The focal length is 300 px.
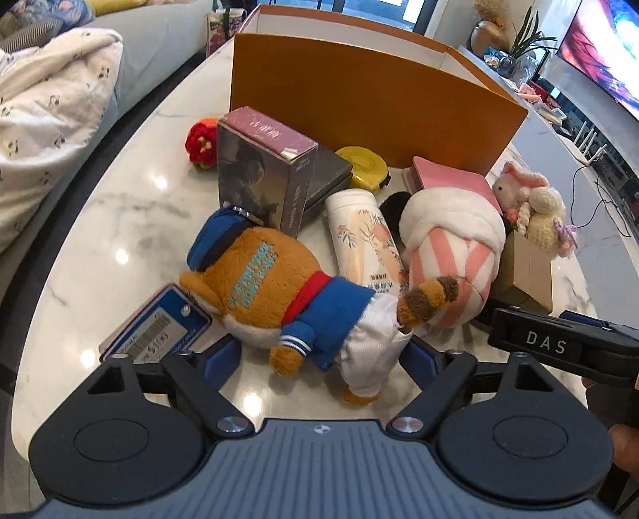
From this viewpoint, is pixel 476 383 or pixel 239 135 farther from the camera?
pixel 239 135

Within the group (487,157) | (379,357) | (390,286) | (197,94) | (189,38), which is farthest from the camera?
(189,38)

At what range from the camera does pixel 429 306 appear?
0.123 meters

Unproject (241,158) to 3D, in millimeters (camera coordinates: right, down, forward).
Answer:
(-42, -57, 148)

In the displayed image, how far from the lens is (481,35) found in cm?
147.2

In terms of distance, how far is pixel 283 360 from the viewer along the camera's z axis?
11.9 centimetres

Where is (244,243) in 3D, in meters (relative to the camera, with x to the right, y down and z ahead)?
(-0.036, -0.011, 0.137)

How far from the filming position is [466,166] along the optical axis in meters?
0.287

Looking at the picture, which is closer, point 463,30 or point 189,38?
point 189,38

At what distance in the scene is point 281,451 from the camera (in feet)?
0.170

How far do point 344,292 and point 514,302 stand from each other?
0.119 m

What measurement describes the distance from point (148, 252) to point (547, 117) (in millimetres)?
1748

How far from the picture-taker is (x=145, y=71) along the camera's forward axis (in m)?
0.676

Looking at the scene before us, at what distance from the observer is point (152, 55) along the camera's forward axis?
680 millimetres

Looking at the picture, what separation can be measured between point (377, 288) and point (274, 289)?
77 millimetres

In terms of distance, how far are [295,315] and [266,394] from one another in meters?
0.056

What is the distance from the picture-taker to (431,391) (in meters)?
0.073

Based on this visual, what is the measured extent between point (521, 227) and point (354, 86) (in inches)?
7.51

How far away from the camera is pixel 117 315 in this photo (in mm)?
153

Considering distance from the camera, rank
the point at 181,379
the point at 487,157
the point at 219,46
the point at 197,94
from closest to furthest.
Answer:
the point at 181,379, the point at 487,157, the point at 197,94, the point at 219,46

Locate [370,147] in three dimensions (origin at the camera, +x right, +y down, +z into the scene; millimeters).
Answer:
(47, -111, 262)

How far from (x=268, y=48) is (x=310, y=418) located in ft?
0.803

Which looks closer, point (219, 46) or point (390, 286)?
point (390, 286)
